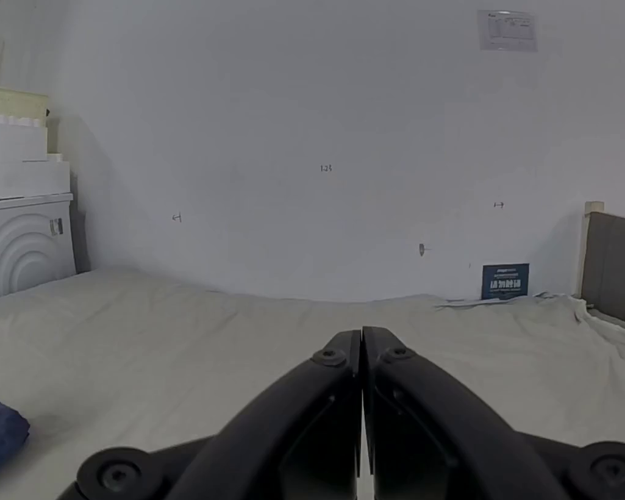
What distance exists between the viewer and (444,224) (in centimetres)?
112.1

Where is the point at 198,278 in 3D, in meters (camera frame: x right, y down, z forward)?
(-0.473, 0.128, 1.410)

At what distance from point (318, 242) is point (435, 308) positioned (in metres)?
0.466

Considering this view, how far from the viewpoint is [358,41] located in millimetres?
1056

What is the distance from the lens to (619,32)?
764 mm

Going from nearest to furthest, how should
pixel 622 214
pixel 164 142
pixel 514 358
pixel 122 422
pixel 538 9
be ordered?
1. pixel 122 422
2. pixel 514 358
3. pixel 538 9
4. pixel 622 214
5. pixel 164 142

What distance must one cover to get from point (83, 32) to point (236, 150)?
124.8cm

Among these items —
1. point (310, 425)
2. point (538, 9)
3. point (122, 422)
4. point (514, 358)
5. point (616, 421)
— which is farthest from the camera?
point (538, 9)

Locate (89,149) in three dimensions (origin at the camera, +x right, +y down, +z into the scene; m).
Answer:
(-1.127, -0.432, 1.469)

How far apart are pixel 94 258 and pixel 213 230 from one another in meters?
0.778

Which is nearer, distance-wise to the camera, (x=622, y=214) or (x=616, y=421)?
(x=616, y=421)

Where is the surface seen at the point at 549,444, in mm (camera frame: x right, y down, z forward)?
(47, 45, 56)

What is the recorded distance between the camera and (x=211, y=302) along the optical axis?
3.894ft

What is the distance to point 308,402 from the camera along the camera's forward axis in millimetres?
75

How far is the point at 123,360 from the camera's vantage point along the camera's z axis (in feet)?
2.452

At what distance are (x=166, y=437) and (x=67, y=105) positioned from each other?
177.1 centimetres

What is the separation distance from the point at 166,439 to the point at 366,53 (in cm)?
122.3

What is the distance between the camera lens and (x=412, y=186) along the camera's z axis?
1122mm

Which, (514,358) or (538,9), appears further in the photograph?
(538,9)

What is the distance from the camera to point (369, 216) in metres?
1.180

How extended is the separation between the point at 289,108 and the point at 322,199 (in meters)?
0.351

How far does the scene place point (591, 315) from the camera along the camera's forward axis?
737mm

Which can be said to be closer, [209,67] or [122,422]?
[122,422]
